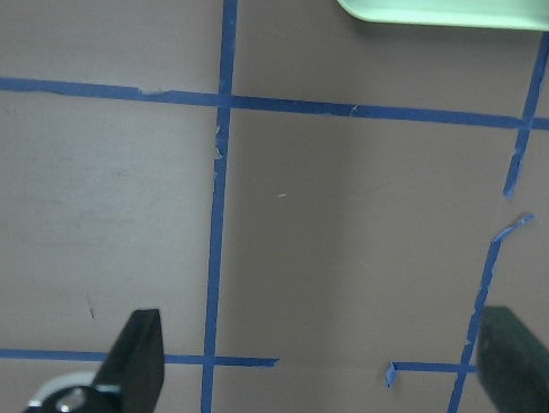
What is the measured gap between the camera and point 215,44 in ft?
1.248

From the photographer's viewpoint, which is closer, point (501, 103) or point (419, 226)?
point (501, 103)

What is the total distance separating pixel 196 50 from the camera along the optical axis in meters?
0.381

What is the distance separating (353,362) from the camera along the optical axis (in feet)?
1.603

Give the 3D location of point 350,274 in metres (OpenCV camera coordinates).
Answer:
(0.065, 0.059, 0.455)

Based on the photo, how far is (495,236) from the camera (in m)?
0.449

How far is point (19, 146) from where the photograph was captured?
39.9cm

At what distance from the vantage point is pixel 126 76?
38.5 centimetres

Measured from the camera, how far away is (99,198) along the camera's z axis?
16.44 inches

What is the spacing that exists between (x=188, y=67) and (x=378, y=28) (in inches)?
5.57

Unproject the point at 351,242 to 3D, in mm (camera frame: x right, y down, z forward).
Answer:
(64, 30, 444)

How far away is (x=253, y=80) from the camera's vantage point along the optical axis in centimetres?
39.1

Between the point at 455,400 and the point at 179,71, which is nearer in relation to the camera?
the point at 179,71

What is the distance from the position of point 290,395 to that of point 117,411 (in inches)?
16.44

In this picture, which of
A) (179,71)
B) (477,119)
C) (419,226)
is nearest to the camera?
(179,71)

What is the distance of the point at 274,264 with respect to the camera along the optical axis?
1.470 feet

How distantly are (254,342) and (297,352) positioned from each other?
4.1cm

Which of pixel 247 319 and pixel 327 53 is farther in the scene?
pixel 247 319

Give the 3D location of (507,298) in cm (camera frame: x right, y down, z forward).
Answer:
(20.9, 8.2, 47.2)

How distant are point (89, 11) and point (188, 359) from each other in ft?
0.982

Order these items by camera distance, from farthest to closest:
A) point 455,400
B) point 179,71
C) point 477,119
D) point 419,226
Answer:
point 455,400 > point 419,226 > point 477,119 > point 179,71

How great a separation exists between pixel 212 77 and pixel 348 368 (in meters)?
0.289
